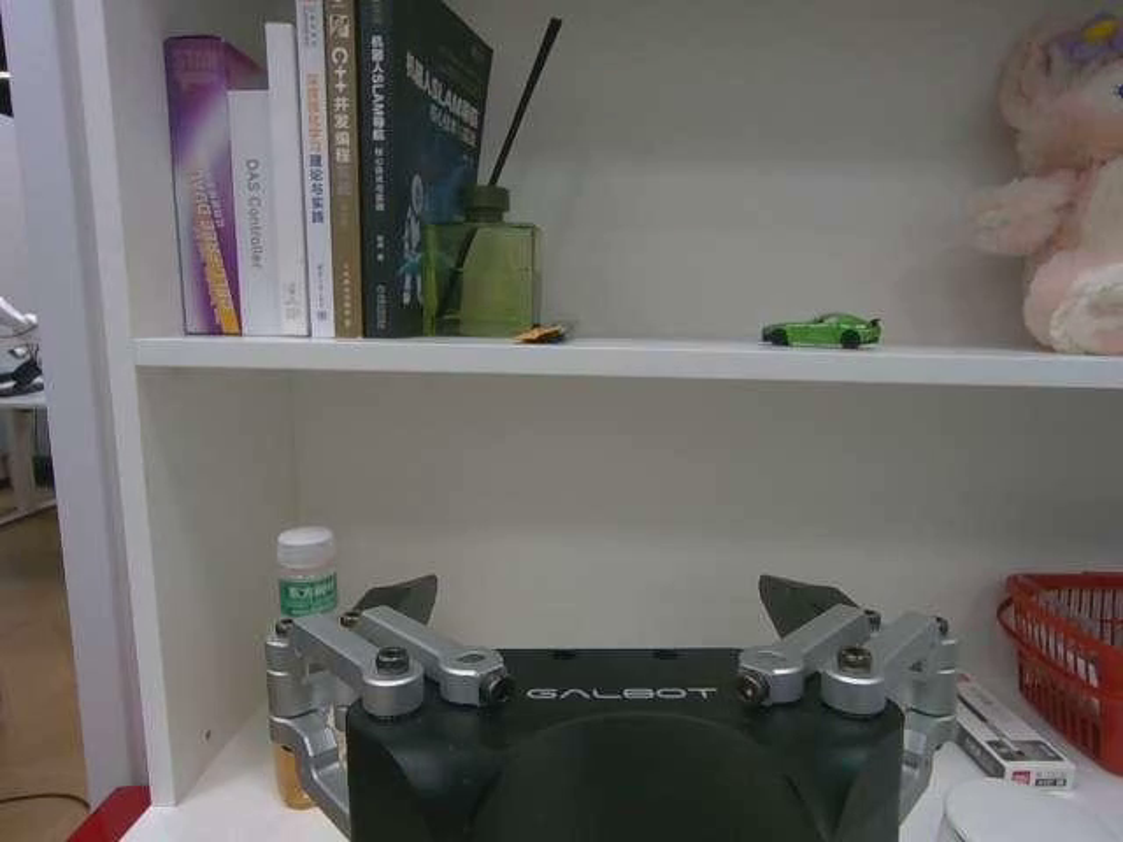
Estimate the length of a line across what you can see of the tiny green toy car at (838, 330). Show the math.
Physical size ≈ 8.2 cm
Opposite edges: (762, 329), (881, 332)
Size in pixels = √((881 − 762)² + (332 − 329)²) = 119 px
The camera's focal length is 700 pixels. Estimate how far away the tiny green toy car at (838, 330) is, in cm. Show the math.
Depth = focal length × physical size ÷ size in pixels = 700 × 8.2 ÷ 119 = 48.2 cm
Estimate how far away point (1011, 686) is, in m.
0.691
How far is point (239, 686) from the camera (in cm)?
60.5
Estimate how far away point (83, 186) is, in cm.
68.0
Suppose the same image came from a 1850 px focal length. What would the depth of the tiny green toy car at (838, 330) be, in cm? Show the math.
Depth = focal length × physical size ÷ size in pixels = 1850 × 8.2 ÷ 119 = 127.5 cm
